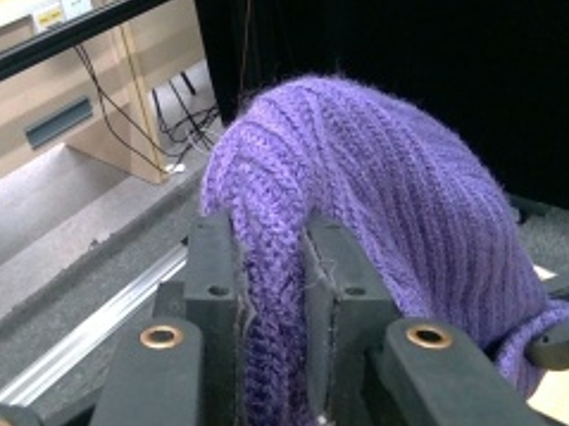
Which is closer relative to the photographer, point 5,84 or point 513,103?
point 5,84

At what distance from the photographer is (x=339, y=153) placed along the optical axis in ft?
0.442

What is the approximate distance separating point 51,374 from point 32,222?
63.0cm

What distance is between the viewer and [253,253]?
0.331 feet

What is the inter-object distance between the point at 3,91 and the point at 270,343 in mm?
1340

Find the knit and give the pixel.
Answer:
(351, 205)

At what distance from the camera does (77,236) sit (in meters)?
1.533

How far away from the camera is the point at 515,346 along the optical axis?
0.718ft

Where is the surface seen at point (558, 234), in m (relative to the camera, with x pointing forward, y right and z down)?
(1.329, 0.644, 0.053)

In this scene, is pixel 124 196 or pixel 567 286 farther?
pixel 124 196

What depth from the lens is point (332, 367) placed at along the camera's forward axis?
83 mm

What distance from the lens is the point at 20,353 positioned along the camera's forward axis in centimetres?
120.8

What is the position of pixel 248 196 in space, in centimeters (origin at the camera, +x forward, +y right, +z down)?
(11.3, -0.8, -0.4)

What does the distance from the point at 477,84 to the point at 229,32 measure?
2.113 ft

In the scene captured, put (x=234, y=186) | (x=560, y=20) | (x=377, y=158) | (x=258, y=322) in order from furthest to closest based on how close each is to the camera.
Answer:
(x=560, y=20)
(x=377, y=158)
(x=234, y=186)
(x=258, y=322)

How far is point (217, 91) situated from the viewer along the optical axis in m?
1.520

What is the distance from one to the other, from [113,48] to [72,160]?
61.3 cm

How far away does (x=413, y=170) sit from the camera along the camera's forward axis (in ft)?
0.480
